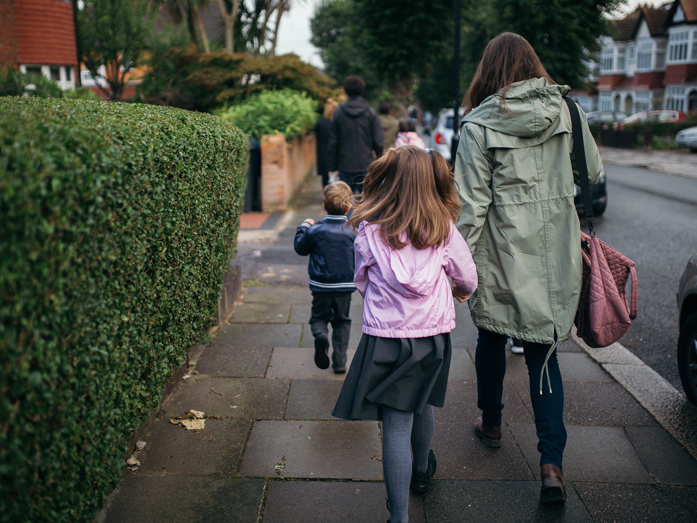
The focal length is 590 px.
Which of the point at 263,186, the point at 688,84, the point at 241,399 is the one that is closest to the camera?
the point at 241,399

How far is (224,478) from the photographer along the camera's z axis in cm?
290

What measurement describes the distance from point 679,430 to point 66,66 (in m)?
20.9

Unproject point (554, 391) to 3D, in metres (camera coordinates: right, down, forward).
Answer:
(0.98, 0.62, 2.83)

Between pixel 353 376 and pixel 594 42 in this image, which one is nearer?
pixel 353 376

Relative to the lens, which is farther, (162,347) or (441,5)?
(441,5)

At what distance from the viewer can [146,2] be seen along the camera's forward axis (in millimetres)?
17203

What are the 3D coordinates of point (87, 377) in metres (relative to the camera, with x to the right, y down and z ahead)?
(-0.89, 0.40, 2.02)

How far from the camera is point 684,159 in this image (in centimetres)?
2119

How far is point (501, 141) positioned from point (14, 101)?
2647 mm

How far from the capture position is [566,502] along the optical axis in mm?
2801

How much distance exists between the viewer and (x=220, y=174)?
3.96 m

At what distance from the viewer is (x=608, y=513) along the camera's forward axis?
2.71 meters

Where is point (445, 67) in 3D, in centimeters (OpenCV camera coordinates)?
(643, -1282, 3912)

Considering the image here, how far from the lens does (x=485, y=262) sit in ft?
9.33

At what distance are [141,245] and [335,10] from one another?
51.3 m

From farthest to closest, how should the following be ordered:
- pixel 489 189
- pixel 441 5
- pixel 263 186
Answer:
pixel 441 5 → pixel 263 186 → pixel 489 189

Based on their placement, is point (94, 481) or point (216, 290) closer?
point (94, 481)

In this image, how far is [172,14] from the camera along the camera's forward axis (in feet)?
65.1

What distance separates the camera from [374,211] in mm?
2471

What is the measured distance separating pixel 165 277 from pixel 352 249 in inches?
54.0

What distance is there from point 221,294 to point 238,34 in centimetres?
1666

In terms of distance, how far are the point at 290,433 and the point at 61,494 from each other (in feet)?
5.05
